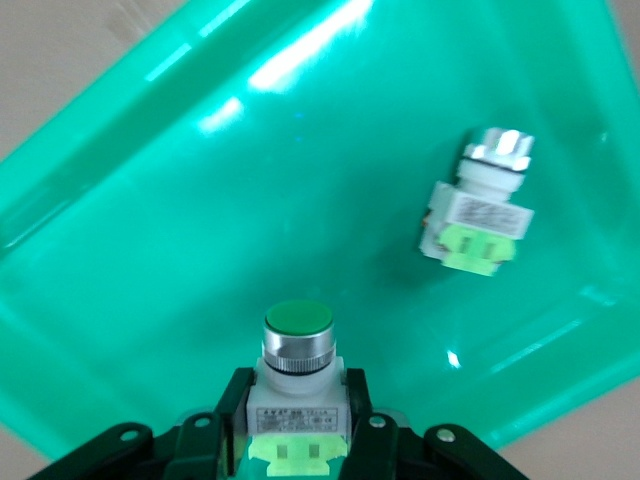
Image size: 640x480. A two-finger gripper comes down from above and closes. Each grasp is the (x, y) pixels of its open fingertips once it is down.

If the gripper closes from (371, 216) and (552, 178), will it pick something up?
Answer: Yes

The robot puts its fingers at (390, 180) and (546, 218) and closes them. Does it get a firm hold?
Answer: Yes

